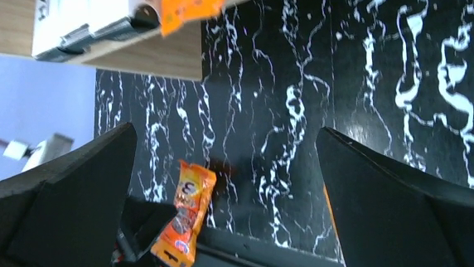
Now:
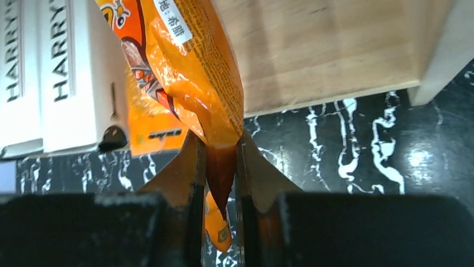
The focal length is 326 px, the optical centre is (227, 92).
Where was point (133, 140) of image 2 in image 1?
[164, 21]
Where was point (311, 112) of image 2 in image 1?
[369, 36]
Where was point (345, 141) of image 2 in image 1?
[405, 66]
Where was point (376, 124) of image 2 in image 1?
[445, 46]
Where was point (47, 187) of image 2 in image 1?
[118, 118]
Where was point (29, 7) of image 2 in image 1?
out of view
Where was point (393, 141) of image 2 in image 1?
[465, 65]
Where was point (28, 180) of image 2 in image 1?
[104, 112]
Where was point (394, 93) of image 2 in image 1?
[472, 8]
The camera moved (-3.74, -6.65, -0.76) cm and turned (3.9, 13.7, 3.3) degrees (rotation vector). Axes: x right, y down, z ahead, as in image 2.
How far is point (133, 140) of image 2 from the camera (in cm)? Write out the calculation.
Same point in image 1: (164, 21)
Lens distortion: small
Without the rotation = (164, 21) rotated by (-3.9, -13.7, -3.3) degrees = (75, 46)
Parallax in y = 46 − 140 = -94 px
Pixels from centre = 46 − 92 = -46 px
Depth = (focal length × move down − pixels from centre × move ahead) ÷ parallax = (326 × (-6.65) − (-46) × (-0.76)) ÷ (-94) = (-2167.9 − 34.96) ÷ (-94) = -2202.86 ÷ (-94) = 23.4 cm
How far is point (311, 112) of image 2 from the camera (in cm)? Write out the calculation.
Same point in image 1: (369, 36)
Lens distortion: small
Without the rotation = (369, 36) rotated by (-3.9, -13.7, -3.3) degrees = (280, 56)
Parallax in y = 56 − 112 = -56 px
Pixels from centre = 56 − 92 = -36 px
Depth = (focal length × move down − pixels from centre × move ahead) ÷ parallax = (326 × (-6.65) − (-36) × (-0.76)) ÷ (-56) = (-2167.9 − 27.36) ÷ (-56) = -2195.26 ÷ (-56) = 39.2 cm
